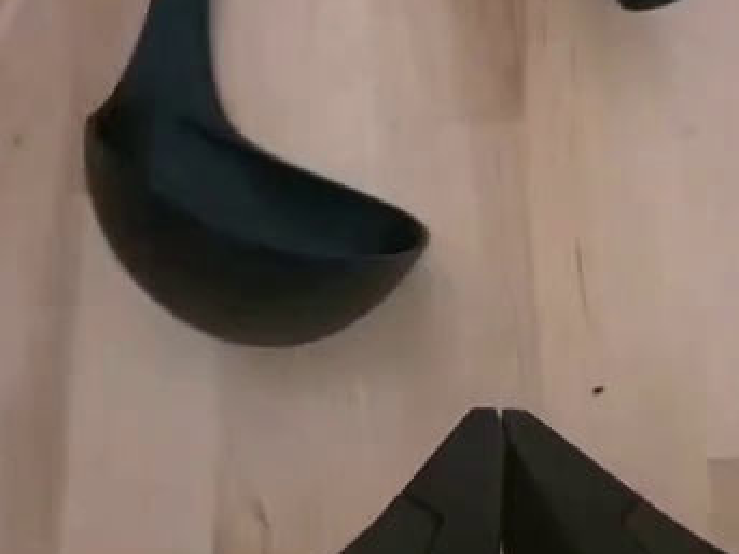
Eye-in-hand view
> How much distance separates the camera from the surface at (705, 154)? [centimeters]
20.9
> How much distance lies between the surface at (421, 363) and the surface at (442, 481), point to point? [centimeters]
12.3
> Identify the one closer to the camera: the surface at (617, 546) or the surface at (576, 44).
surface at (617, 546)
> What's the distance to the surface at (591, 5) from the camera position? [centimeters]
22.4
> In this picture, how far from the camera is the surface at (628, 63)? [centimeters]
21.8
